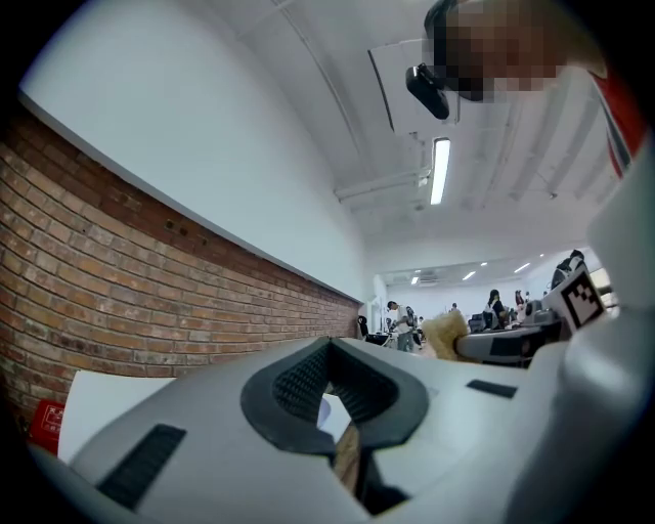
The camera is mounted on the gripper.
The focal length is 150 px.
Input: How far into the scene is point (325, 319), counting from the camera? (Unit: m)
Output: 1.822 m.
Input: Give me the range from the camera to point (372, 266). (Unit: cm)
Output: 346.8 cm.
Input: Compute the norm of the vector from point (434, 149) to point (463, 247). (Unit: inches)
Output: 93.0 in.
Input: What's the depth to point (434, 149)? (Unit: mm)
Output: 1391 mm.
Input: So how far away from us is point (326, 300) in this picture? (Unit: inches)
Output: 74.7 in.
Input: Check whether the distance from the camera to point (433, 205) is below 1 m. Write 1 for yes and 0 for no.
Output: 0
